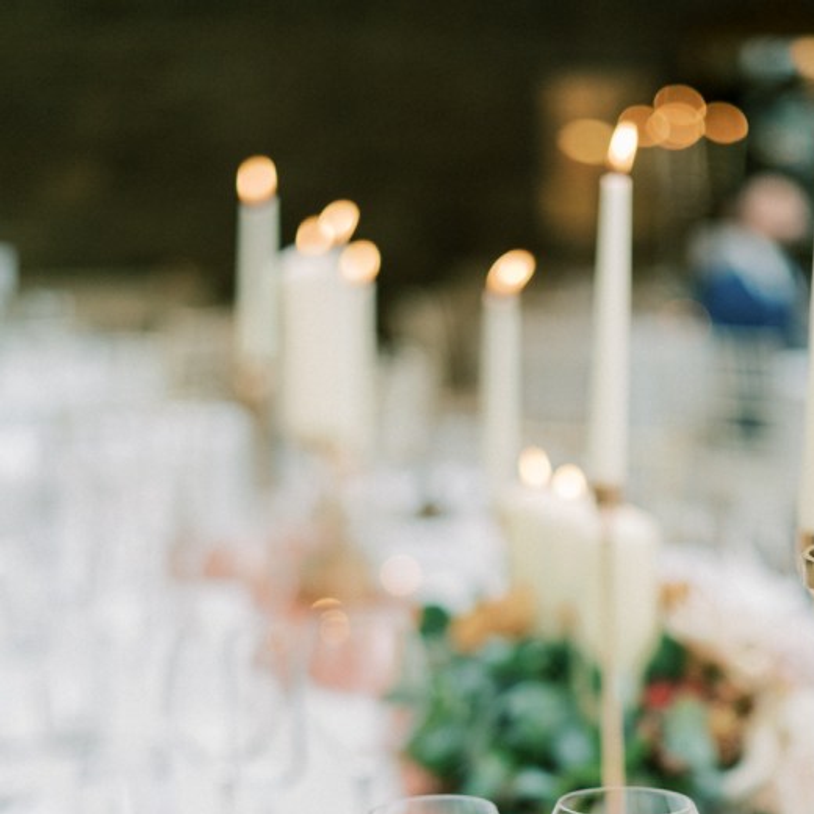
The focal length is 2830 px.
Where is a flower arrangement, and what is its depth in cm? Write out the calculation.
Location: (550, 719)
Endpoints: (412, 689), (778, 744)
Size in pixels = sqrt((778 - 412)**2 + (744 - 689)**2) = 370 px
Real size ~ 25.9 cm
Distance from the camera = focal length * real size / size in pixels = 2830 * 25.9 / 370 = 198.1 cm
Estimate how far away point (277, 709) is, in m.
1.940
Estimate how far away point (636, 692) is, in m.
2.010
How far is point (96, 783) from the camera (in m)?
1.847
